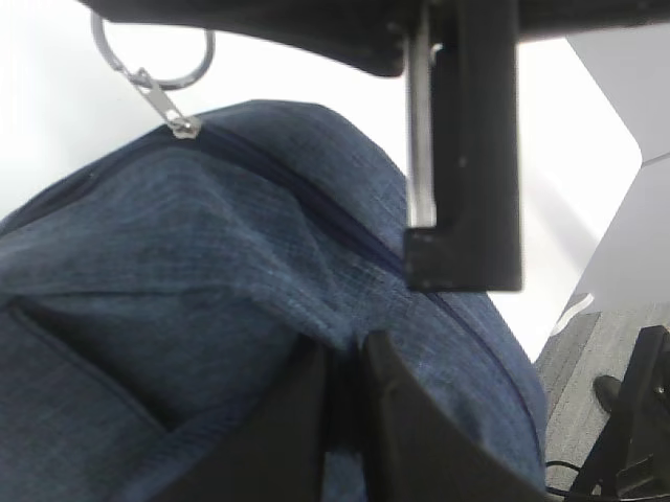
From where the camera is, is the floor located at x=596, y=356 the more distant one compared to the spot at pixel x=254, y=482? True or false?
true
